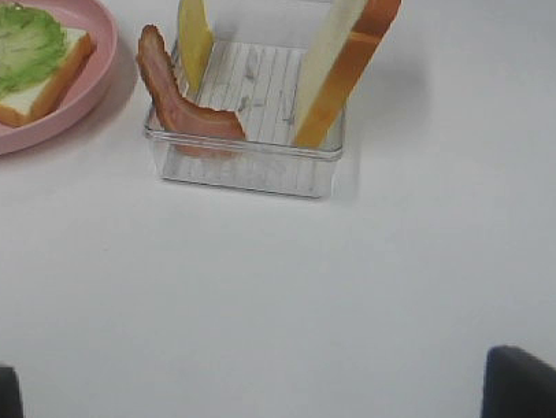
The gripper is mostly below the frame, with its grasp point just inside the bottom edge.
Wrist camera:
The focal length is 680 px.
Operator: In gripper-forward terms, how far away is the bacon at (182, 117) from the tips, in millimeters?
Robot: Approx. 362 mm.
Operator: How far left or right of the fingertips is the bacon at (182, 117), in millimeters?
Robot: 33 mm to the left, more or less.
